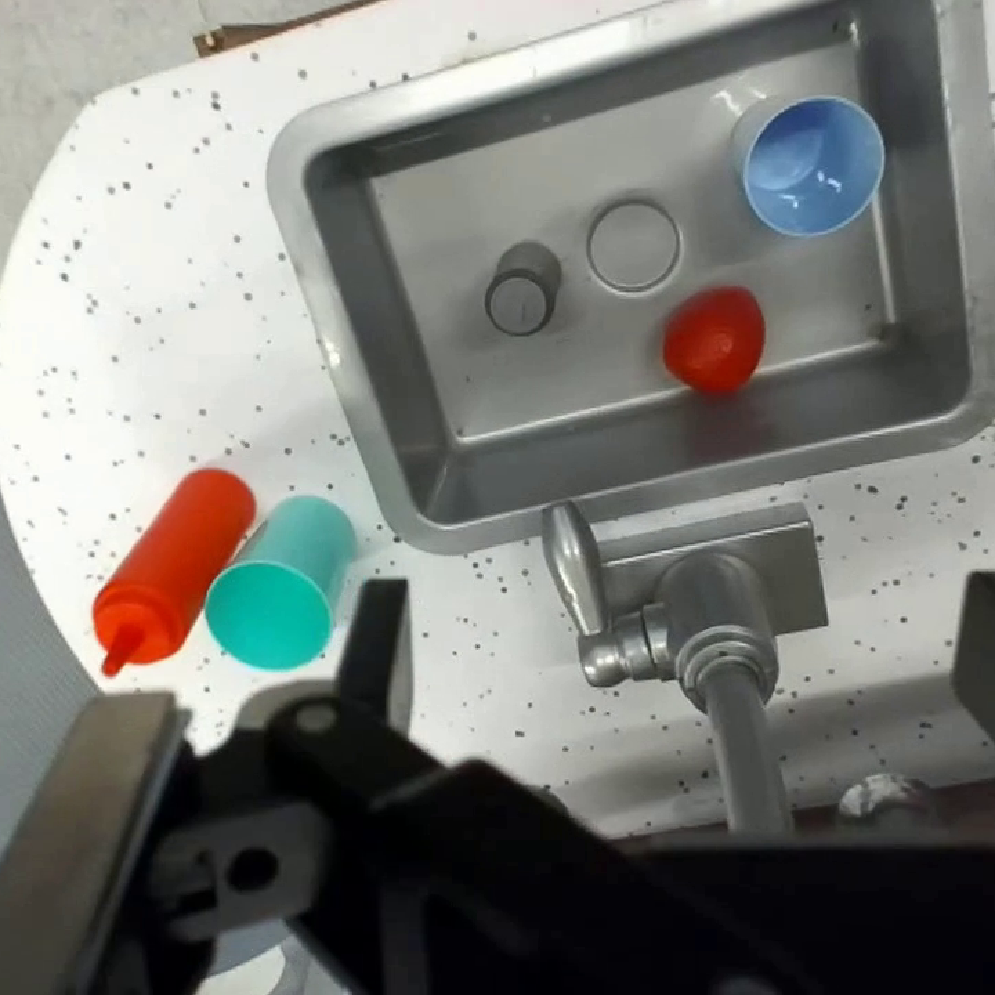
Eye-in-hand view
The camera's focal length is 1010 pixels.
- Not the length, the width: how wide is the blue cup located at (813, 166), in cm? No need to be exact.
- Around 5cm
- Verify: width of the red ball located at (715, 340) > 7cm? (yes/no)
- No
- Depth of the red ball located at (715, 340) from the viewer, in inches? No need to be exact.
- Around 17in
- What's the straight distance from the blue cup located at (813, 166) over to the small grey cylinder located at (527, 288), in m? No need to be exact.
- Around 0.12m
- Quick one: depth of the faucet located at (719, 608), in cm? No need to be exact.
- Around 38cm
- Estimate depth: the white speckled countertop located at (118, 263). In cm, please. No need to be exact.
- Around 40cm
